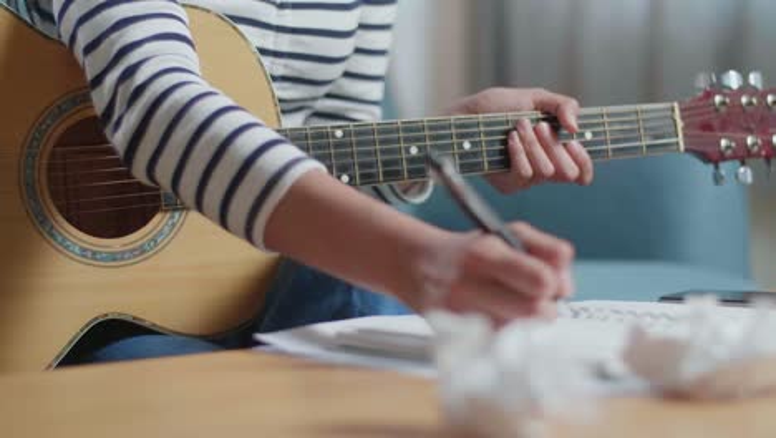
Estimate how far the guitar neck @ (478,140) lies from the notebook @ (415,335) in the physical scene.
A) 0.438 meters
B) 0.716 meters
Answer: A
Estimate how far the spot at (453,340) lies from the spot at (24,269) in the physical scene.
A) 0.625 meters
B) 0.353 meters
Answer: A
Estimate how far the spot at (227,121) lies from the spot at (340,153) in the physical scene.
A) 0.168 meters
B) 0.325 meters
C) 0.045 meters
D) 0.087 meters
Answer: B
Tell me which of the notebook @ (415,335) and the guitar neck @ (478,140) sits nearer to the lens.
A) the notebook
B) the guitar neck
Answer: A
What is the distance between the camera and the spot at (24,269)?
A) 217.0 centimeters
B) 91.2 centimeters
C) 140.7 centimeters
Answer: C
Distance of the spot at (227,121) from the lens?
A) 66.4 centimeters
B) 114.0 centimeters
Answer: B
